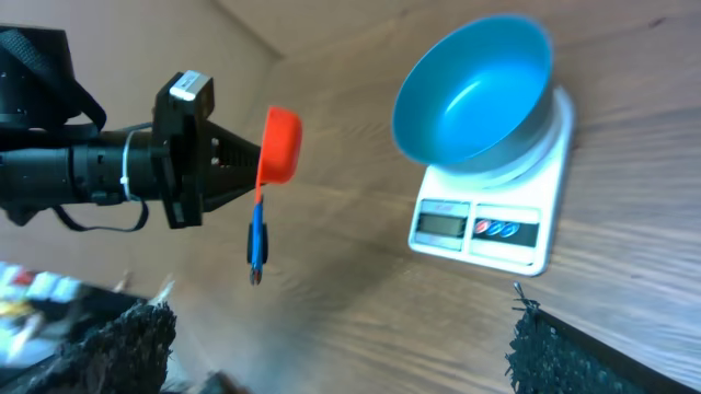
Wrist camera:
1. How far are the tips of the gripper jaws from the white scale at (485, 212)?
12.2 inches
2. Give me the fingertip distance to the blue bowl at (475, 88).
15.3 inches
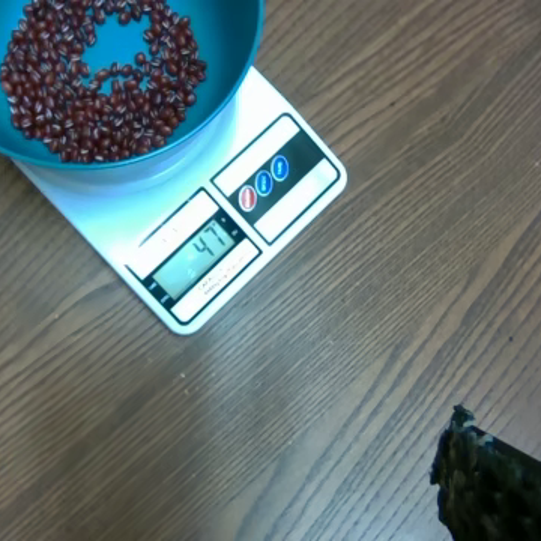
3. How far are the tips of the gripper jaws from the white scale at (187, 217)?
8.5 inches
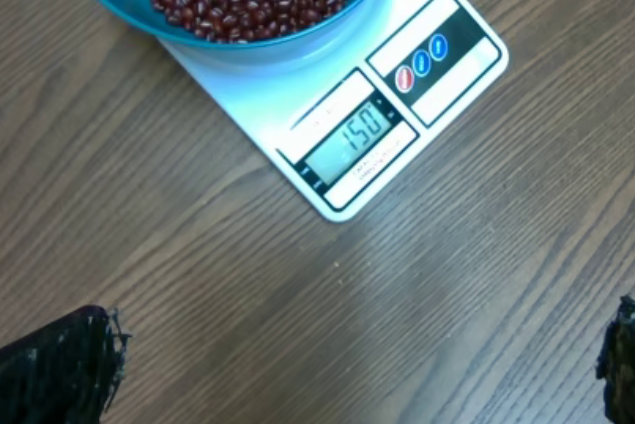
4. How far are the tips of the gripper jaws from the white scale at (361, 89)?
8.6 inches
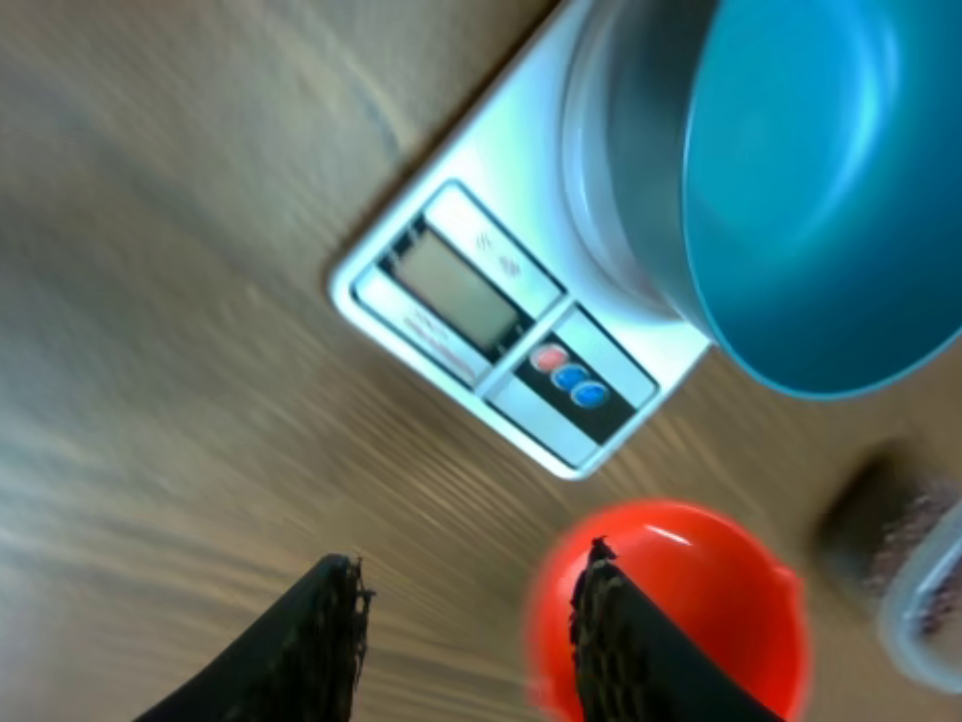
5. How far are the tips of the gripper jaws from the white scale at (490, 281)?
6.4 inches
